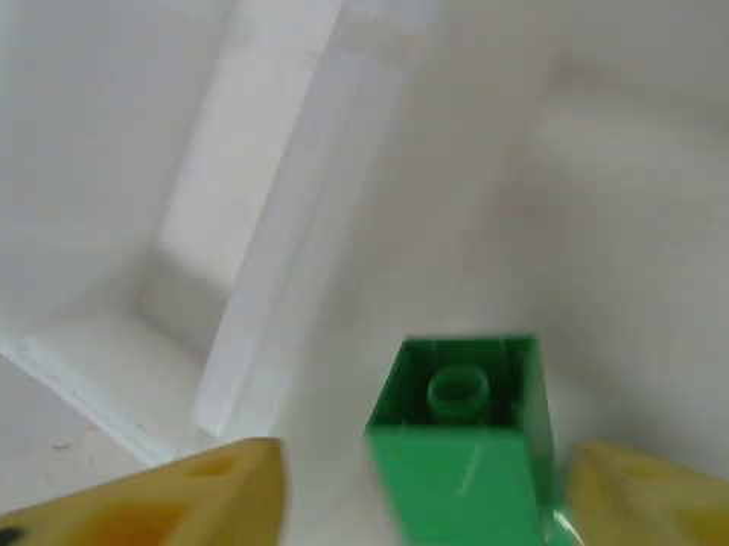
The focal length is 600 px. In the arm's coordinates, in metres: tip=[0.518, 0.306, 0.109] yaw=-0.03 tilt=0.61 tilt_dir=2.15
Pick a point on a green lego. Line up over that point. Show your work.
Green lego: pixel (458, 432)
Where the gripper would land: (459, 444)
Offset right in the picture ≈ 0.000 m
Offset up in the picture ≈ 0.002 m
Picture right, in the arm's axes = (cos(yaw), sin(yaw)) = (cos(-0.03), sin(-0.03)) = (1.000, -0.030)
Picture up, in the arm's axes = (-sin(yaw), cos(yaw)) = (0.030, 1.000)
Move = offset right × picture right + offset up × picture up = 0.000 × (1.000, -0.030) + 0.002 × (0.030, 1.000) = (0.000, 0.002) m
New position = tip + move = (0.518, 0.306) + (0.000, 0.002) = (0.518, 0.308) m
Distance to move = √(0.000² + 0.002²) = 0.002 m
Already lined up (within 0.02 m)? 0.002 < 0.02, so yes
